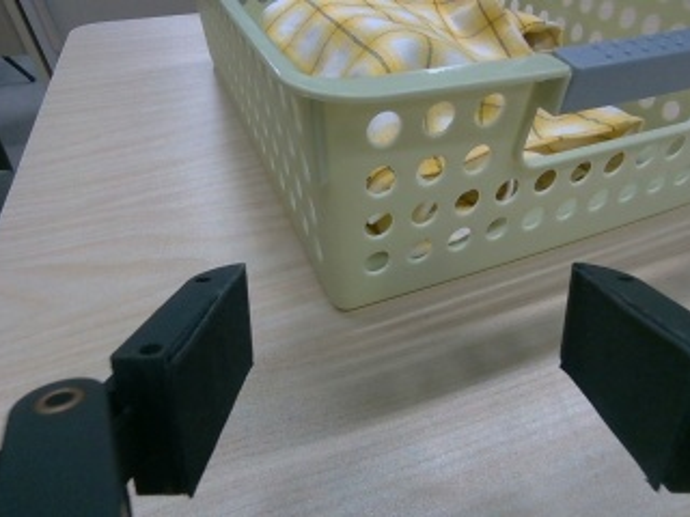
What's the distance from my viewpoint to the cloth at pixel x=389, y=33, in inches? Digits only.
7.8
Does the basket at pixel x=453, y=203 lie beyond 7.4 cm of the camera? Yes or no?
Yes.
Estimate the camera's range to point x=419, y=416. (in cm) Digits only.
13.3
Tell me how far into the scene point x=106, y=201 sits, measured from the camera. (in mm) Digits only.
217
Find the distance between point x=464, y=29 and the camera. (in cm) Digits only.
28.4
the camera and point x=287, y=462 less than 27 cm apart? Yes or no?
Yes.
